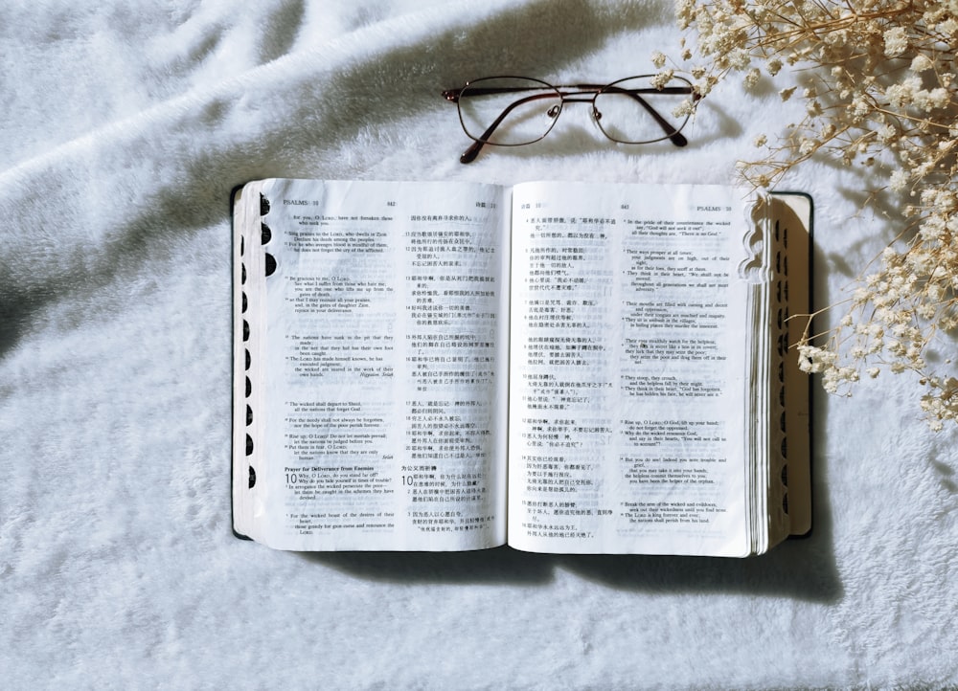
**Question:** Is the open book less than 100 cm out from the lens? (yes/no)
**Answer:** yes

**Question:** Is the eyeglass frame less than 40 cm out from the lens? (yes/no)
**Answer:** no

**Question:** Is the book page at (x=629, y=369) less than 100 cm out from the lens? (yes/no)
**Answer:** yes

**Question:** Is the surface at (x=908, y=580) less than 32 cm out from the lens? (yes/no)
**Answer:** no

